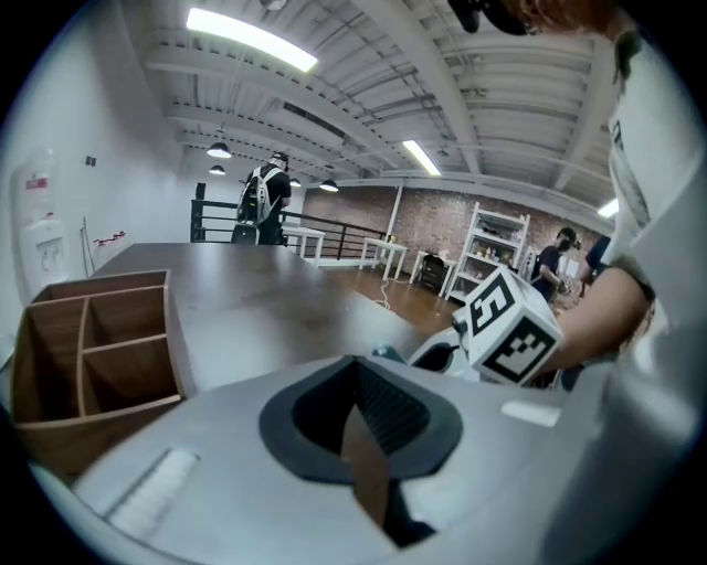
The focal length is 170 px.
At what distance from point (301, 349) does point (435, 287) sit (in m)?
4.18

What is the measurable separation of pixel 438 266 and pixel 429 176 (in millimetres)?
2324

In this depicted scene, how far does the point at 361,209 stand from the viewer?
5.27 metres

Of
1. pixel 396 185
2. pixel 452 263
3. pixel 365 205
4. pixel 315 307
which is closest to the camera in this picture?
pixel 315 307

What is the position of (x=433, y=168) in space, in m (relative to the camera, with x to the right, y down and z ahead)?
(1.484, -2.101, 2.670)

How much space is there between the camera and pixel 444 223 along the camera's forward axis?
3722mm

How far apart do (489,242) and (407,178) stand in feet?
9.06

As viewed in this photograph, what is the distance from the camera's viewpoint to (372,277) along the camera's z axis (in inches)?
142.42

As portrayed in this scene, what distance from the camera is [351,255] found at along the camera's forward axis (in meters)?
4.75

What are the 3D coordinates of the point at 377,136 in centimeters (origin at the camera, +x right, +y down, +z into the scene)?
(45.2, -300.2, 287.2)

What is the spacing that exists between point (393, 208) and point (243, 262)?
4.69 m

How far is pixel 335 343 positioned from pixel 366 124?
3.89 meters

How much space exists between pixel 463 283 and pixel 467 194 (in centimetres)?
210.1

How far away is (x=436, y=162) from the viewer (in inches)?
133.65

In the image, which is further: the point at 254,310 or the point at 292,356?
the point at 254,310

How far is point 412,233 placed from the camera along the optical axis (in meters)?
4.32

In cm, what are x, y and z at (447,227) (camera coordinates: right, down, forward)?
(225.6, -123.0, 368.5)

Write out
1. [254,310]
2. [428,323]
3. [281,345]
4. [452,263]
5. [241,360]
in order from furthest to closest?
1. [452,263]
2. [428,323]
3. [254,310]
4. [281,345]
5. [241,360]

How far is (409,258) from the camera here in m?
4.48

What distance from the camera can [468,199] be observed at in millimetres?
3248

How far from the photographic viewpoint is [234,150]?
3.88m

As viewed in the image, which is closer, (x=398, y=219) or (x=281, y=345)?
(x=281, y=345)
